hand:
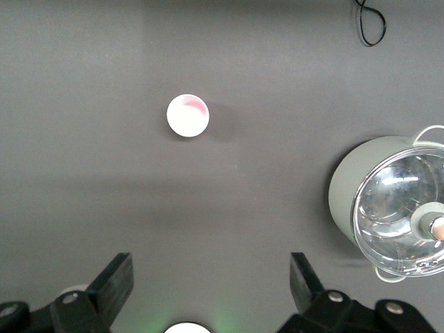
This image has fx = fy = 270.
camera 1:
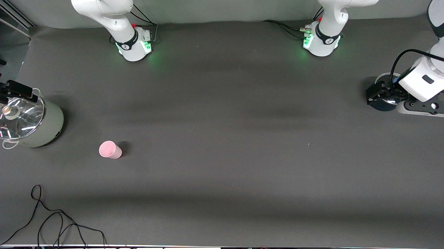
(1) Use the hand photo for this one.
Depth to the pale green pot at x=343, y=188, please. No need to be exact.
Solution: 521 millimetres.
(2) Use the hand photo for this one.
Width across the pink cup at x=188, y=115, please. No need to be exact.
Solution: 86 millimetres.
